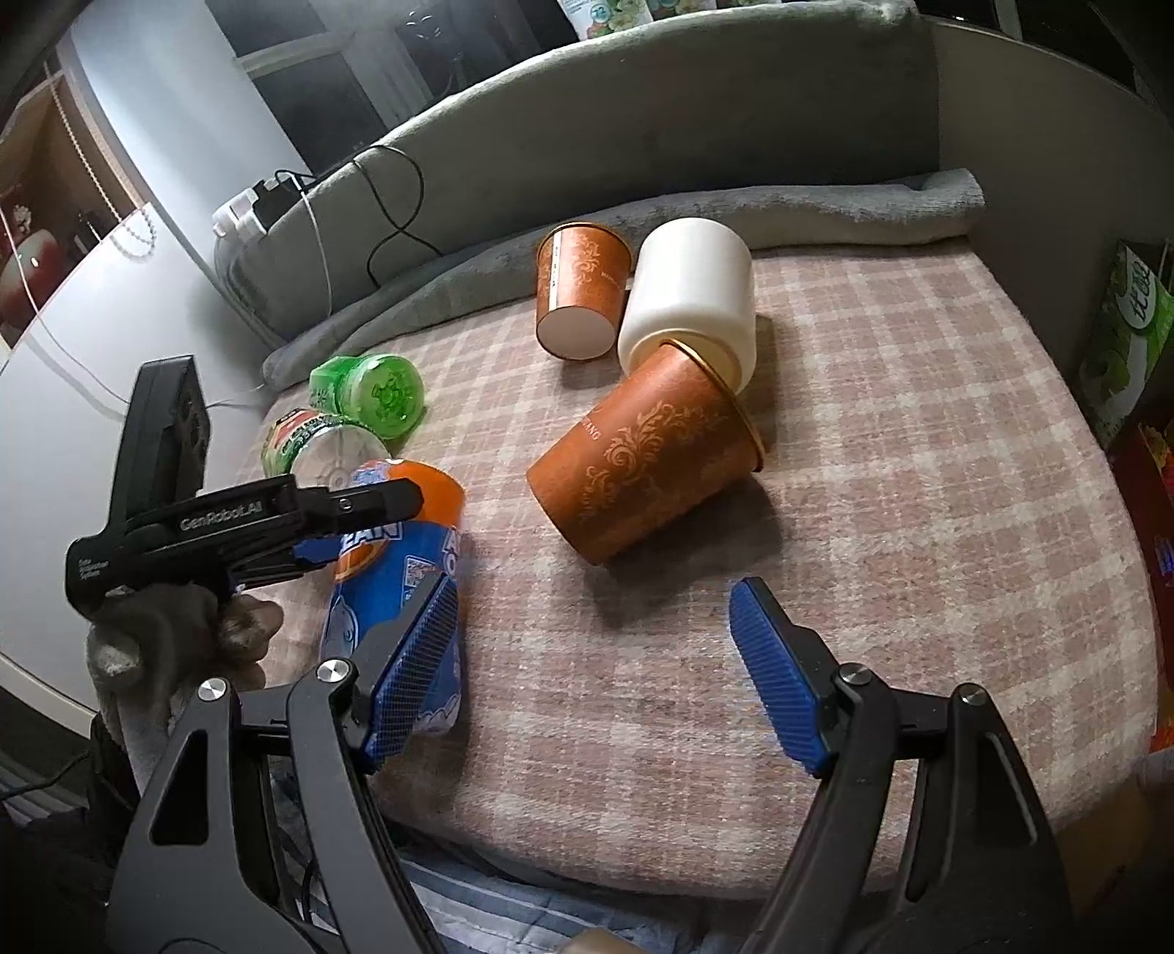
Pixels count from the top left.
the depth move for the orange patterned cup near (670, 439) to reach the orange paper cup near (585, 263), relative to the camera, is farther
Sliding the white cup near (695, 276) over to the orange patterned cup near (670, 439) would move it in the image in this vertical direction: down.
To get the orange paper cup near (585, 263) to the position of the white cup near (695, 276), move it in camera terms 5.4 centimeters to the right, 3.9 centimeters down and 7.0 centimeters back.
